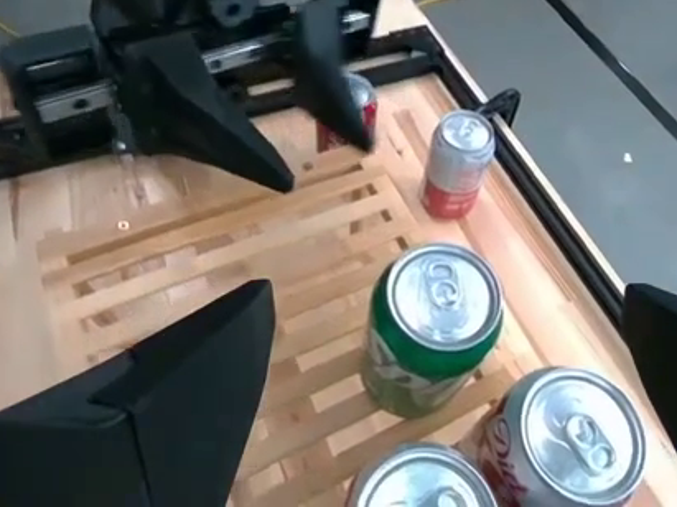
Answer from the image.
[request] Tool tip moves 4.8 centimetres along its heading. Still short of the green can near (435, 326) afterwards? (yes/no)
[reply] Yes
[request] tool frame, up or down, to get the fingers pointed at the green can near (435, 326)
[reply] Down
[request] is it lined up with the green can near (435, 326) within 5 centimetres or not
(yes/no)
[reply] No
